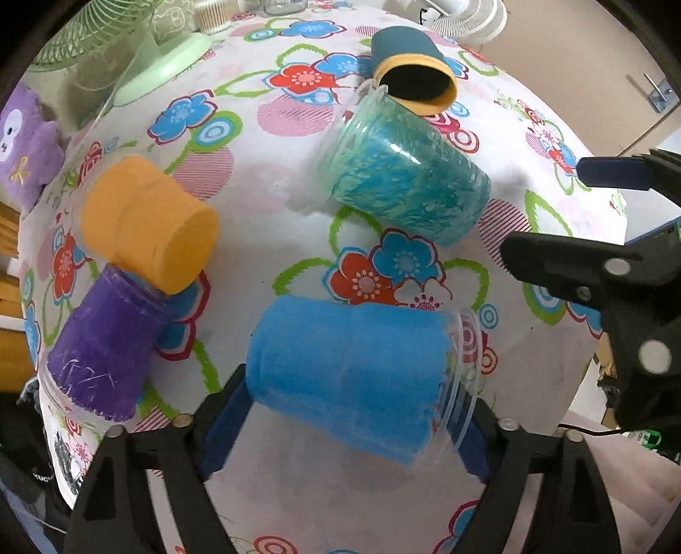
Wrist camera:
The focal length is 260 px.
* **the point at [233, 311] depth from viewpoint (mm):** 145
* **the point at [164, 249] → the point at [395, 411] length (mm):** 119
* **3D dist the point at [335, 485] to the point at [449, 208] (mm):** 165
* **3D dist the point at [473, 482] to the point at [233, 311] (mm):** 195
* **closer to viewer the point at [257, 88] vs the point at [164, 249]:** point at [164, 249]
